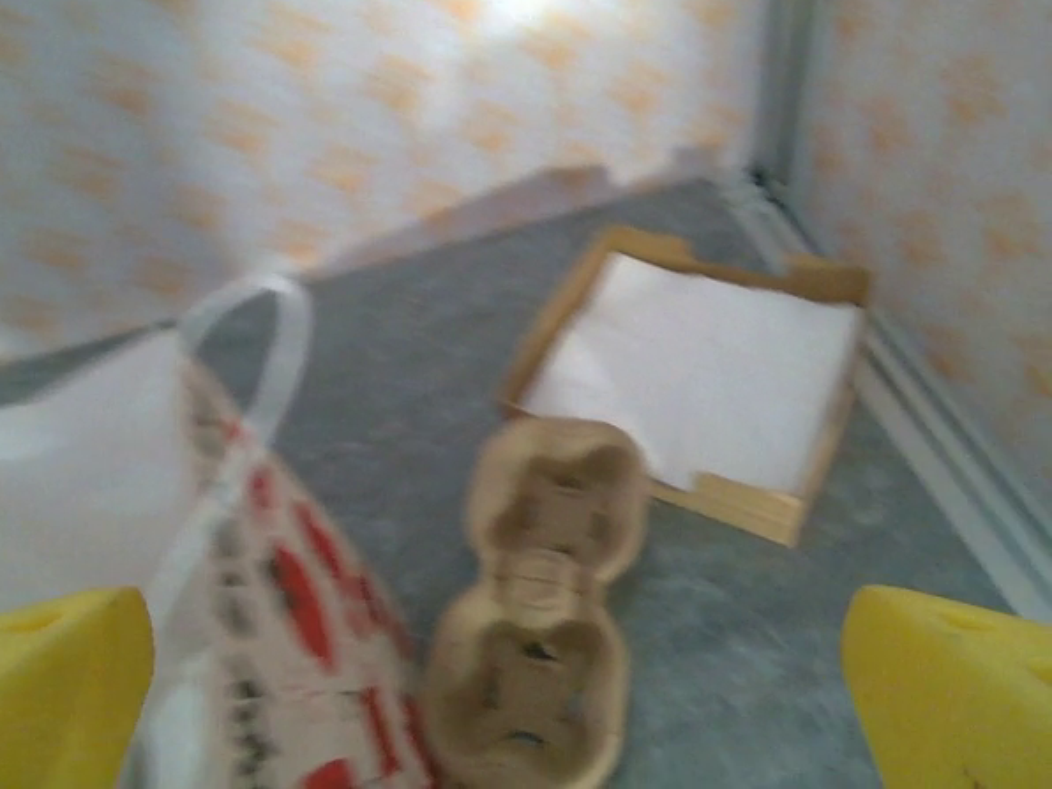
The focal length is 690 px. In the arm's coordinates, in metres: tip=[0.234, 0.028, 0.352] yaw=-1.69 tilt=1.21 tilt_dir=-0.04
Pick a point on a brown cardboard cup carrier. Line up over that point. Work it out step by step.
Brown cardboard cup carrier: pixel (542, 615)
Where the gripper would land: below the image
Offset right in the image: about -0.039 m
Offset up in the image: about 0.121 m
Image right, in the arm's axes = (cos(yaw), sin(yaw)) = (cos(-1.69), sin(-1.69)) = (-0.119, -0.993)
Image up, in the arm's axes = (-sin(yaw), cos(yaw)) = (0.993, -0.119)
Move = offset right * image right + offset up * image up = -0.039 * (-0.119, -0.993) + 0.121 * (0.993, -0.119) = (0.125, 0.024) m
Target = tip + move = (0.234, 0.028) + (0.125, 0.024) = (0.359, 0.052) m
Distance to move = sqrt(0.125^2 + 0.024^2) = 0.127 m
Lined up before the move (within 0.02 m)? 0.127 >= 0.02, so no
